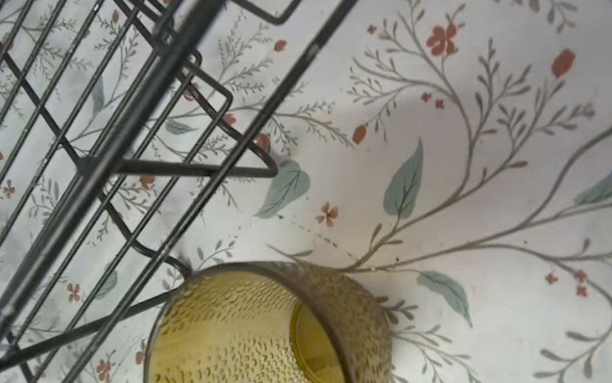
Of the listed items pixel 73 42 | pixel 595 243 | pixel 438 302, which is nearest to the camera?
pixel 595 243

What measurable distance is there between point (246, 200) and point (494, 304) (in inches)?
4.94

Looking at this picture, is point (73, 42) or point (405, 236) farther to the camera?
point (73, 42)

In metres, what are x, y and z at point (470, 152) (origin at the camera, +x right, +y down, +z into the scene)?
(0.069, -0.015, 0.175)

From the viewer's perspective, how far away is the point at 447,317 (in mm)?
175

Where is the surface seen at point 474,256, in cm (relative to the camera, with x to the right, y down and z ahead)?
(7.0, 2.5, 17.2)

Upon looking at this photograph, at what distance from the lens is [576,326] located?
6.06 inches

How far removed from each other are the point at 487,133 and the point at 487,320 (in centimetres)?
7.0

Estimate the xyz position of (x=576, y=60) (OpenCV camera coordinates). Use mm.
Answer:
(104, -46, 160)

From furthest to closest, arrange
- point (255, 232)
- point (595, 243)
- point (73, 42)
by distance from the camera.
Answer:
point (73, 42) → point (255, 232) → point (595, 243)

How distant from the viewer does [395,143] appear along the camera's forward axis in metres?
0.190

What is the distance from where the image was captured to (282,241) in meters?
0.213

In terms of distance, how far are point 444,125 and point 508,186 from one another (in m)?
0.035

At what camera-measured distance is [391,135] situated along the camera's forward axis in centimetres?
19.1

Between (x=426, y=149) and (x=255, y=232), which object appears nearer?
(x=426, y=149)

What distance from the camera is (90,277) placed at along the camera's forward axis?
27.2 centimetres

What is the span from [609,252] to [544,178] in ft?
0.109

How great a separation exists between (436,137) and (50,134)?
25.2cm

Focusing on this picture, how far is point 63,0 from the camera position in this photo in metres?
0.296

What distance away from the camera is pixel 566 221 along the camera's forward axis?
158 mm

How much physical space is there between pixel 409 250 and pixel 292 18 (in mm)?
121

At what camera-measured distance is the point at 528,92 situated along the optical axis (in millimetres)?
167

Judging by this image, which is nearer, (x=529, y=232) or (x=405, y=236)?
(x=529, y=232)
